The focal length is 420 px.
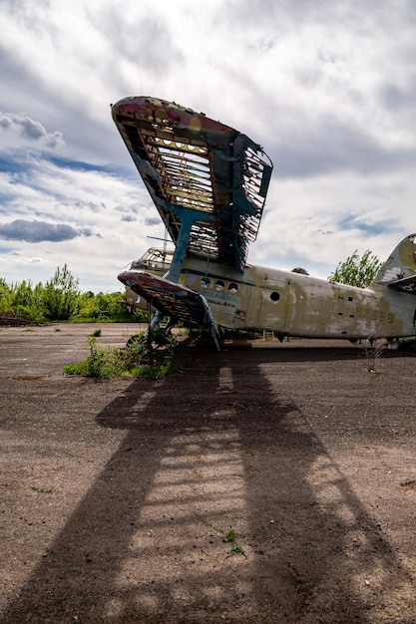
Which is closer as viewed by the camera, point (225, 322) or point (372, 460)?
point (372, 460)

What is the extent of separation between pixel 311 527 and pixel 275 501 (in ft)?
1.85

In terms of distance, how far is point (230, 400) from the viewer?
28.5 ft

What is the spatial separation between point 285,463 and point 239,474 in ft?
2.50

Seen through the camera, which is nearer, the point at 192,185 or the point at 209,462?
the point at 209,462

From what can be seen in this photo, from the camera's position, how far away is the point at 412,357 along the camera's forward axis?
48.2ft

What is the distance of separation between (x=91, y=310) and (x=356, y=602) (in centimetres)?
3514

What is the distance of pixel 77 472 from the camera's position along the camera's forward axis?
511 centimetres

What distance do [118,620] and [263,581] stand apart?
3.60 feet

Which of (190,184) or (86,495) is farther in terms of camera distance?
(190,184)

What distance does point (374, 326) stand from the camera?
1733 cm

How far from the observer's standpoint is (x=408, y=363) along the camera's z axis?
13.2 metres

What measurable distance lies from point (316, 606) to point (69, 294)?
111ft

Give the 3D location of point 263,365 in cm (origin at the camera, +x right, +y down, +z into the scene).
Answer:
(174, 166, 1291)

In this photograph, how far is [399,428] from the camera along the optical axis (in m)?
6.89

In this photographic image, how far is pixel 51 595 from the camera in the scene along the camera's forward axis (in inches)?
118

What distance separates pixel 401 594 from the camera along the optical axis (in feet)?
9.93

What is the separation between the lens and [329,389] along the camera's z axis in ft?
31.4

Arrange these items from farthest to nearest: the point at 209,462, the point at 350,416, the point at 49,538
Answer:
the point at 350,416
the point at 209,462
the point at 49,538

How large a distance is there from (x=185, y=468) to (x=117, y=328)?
23317 millimetres

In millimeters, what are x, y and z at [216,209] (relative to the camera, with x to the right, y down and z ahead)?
(248, -2821, 11453)

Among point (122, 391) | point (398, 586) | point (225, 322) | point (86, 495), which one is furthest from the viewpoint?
point (225, 322)

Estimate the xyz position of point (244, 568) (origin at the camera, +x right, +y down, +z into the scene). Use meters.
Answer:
(0.29, 2.05, 3.31)
